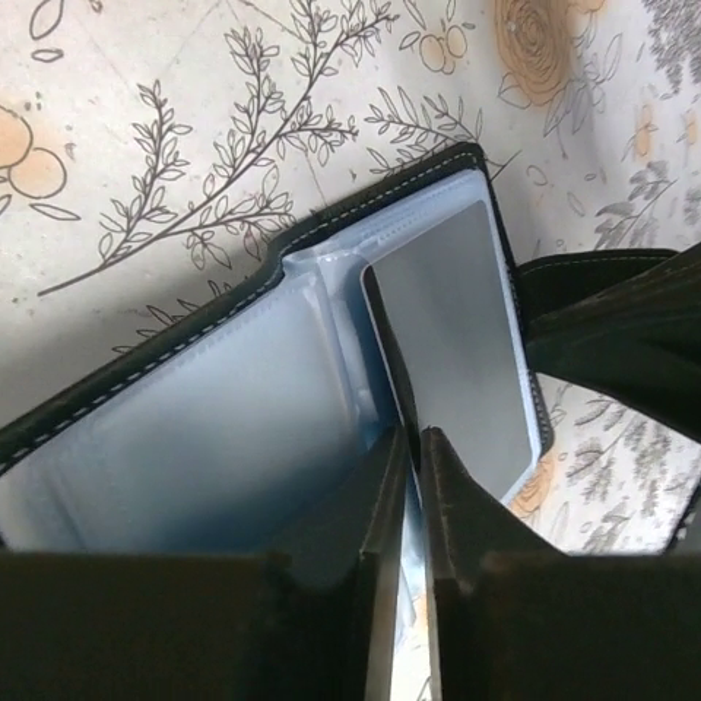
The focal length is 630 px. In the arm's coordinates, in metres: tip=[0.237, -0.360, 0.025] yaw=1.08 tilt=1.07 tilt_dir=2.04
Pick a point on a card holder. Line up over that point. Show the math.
Card holder: pixel (177, 456)
Spot straight below the gripper: (369, 427)
Offset right in the picture ≈ -0.058 m
Offset up in the picture ≈ 0.004 m
Picture right, in the arm's axes = (cos(yaw), sin(yaw)) = (cos(1.08), sin(1.08)) = (0.471, 0.882)
Picture up, in the arm's axes = (-sin(yaw), cos(yaw)) = (-0.882, 0.471)
Move = offset right · picture right + offset up · picture up = -0.058 · (0.471, 0.882) + 0.004 · (-0.882, 0.471) = (-0.031, -0.049) m
New position = tip + move = (0.237, -0.360) + (-0.031, -0.049) = (0.206, -0.409) m
Distance to move = √((-0.031)² + (-0.049)²) = 0.058 m
Lined up already (within 0.02 m)? 0.058 ≥ 0.02, so no
